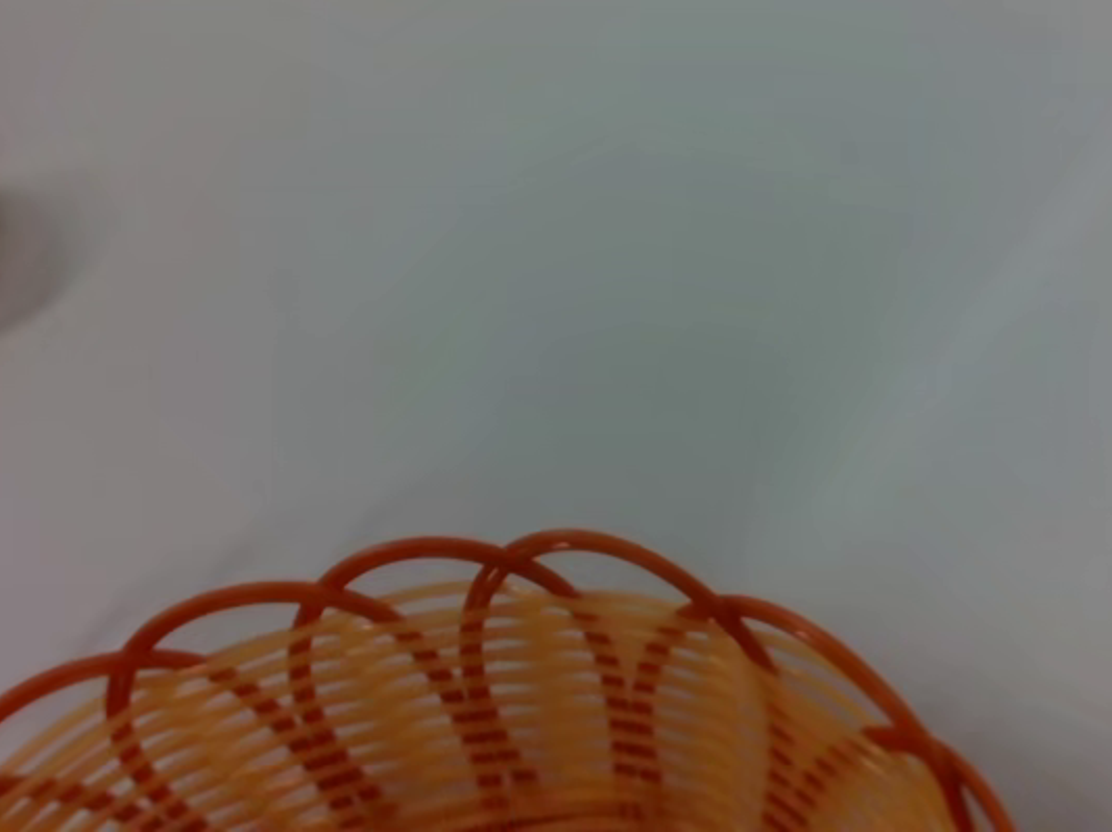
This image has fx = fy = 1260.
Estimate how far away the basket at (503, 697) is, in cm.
25.1
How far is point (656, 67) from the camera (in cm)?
35.2
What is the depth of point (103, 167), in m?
0.36
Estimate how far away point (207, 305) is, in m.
0.32
